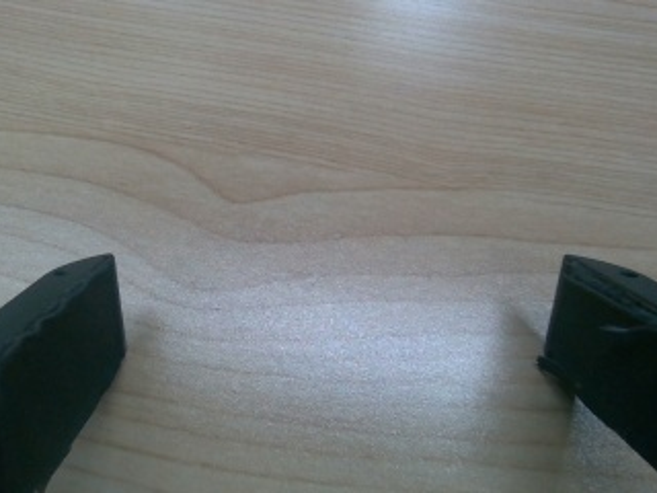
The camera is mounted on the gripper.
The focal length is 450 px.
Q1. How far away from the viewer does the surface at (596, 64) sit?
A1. About 14.3 centimetres.

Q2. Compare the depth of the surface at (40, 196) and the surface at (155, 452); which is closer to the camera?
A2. The surface at (155, 452).

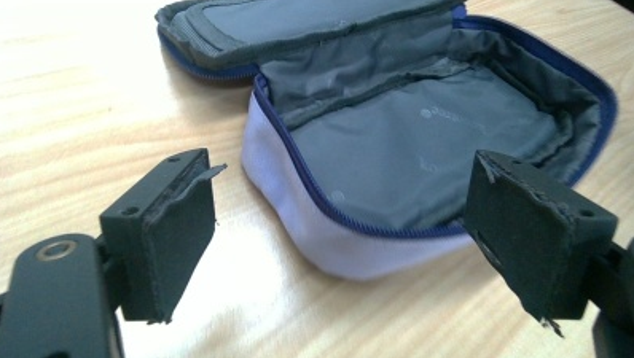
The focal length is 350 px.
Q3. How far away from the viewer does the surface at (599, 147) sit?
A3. About 18.4 centimetres.

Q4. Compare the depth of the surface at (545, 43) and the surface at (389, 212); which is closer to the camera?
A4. The surface at (389, 212).

